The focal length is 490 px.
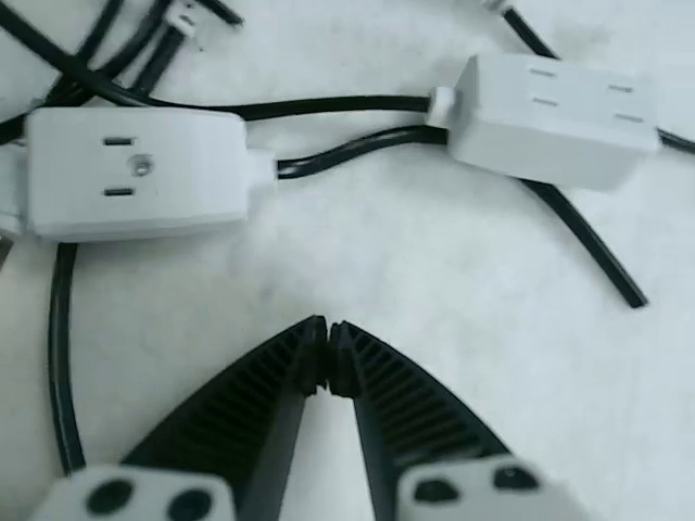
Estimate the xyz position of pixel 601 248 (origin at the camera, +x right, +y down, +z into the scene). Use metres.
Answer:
(0.083, -0.004, 0.166)

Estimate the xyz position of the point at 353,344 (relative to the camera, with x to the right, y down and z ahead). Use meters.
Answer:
(-0.001, 0.020, 0.119)

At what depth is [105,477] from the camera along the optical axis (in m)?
0.076

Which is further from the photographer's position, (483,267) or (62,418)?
(483,267)

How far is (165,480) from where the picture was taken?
0.076 meters

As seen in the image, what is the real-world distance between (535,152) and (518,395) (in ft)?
0.261

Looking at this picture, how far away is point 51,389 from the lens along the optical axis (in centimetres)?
13.9

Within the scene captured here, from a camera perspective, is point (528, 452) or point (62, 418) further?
point (528, 452)

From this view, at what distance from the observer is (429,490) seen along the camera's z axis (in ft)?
0.254

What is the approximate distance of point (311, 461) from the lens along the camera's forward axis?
150 mm

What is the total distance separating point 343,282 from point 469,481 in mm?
87

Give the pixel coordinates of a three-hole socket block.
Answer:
(136, 173)

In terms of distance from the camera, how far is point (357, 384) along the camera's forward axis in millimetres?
108

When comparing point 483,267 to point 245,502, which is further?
point 483,267

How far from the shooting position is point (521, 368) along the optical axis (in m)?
0.164

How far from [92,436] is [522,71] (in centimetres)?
16.9

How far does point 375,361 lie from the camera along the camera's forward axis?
0.366 ft

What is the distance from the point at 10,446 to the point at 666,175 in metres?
0.229
